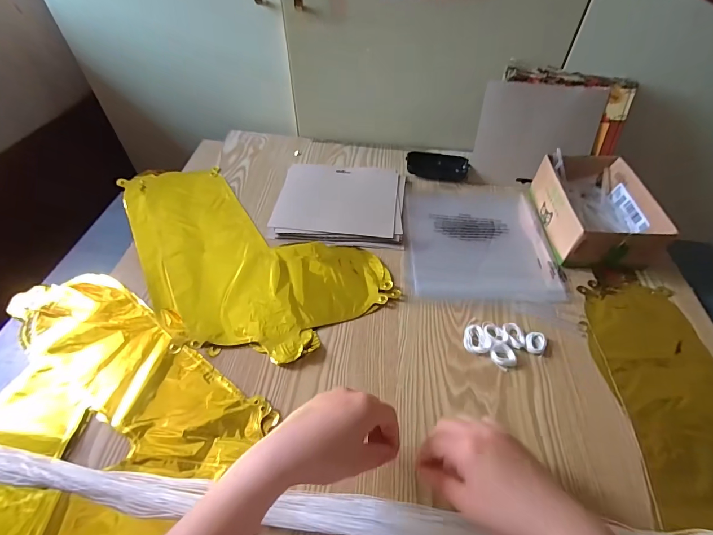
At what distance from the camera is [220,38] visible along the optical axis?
87.9 centimetres

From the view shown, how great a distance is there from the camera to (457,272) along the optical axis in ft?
1.708

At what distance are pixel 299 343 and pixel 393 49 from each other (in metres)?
0.557

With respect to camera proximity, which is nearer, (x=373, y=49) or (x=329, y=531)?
(x=329, y=531)

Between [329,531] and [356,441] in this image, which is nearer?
[356,441]

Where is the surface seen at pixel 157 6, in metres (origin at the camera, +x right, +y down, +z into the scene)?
(-0.450, -0.590, 0.817)

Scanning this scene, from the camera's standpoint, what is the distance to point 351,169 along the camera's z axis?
664 millimetres

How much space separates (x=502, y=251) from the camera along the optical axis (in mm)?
546

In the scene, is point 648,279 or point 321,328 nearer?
point 321,328

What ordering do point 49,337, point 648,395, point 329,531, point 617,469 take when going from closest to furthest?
point 329,531
point 617,469
point 648,395
point 49,337

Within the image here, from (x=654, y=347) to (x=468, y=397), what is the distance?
246 millimetres

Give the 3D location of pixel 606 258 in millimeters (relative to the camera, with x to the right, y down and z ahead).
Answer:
(348, -12, 503)

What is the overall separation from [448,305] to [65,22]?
95.8cm

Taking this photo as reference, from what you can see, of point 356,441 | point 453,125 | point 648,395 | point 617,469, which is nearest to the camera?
point 356,441

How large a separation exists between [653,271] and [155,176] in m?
0.800

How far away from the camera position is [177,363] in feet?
1.356

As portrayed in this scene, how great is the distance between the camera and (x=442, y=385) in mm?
408

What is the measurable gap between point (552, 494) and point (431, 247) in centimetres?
35.3

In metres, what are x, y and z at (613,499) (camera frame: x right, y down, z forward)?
(0.240, 0.216, 0.337)

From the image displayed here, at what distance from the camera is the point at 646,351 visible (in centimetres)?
43.8

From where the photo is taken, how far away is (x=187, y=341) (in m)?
0.432

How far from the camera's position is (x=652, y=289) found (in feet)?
1.645

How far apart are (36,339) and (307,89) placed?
565 millimetres
